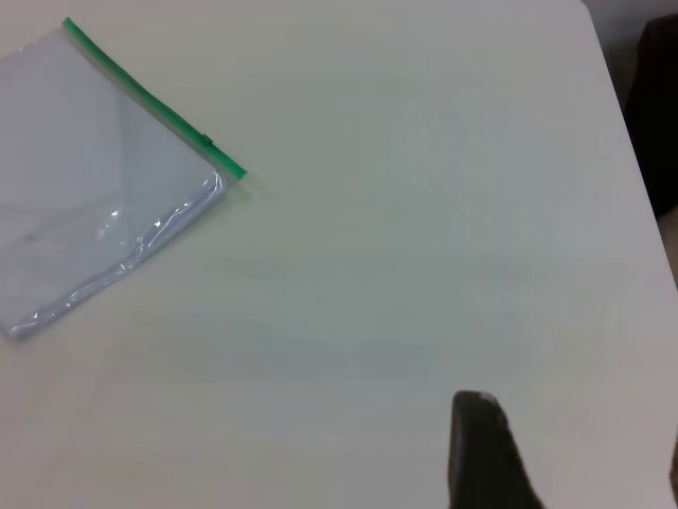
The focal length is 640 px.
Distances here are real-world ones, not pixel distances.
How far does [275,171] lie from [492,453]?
0.516 m

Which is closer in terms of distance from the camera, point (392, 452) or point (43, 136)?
point (392, 452)

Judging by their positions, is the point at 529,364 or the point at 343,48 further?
the point at 343,48

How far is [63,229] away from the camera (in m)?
0.568

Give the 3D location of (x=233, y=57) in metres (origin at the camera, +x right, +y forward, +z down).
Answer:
(-0.104, 0.676, -0.211)

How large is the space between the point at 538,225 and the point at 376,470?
25.2 centimetres

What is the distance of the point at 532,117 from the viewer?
0.623 m

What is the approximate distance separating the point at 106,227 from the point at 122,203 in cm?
2.8

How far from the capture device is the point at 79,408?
19.03 inches

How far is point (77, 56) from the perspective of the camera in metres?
0.680

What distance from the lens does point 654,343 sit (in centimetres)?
50.0

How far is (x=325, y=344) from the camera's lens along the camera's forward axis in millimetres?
505

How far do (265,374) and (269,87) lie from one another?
1.007 feet

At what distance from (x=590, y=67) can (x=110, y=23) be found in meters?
0.507

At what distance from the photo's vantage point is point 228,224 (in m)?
0.567

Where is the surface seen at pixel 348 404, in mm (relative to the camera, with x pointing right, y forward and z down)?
(11, 480, 108)

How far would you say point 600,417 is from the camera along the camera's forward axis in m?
0.471

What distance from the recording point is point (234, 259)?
1.799 ft

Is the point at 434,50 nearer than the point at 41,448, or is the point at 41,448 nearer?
the point at 41,448

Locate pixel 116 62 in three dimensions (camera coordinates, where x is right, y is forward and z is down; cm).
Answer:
(-22.5, 67.3, -20.5)

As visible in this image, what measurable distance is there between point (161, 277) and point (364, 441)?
216mm
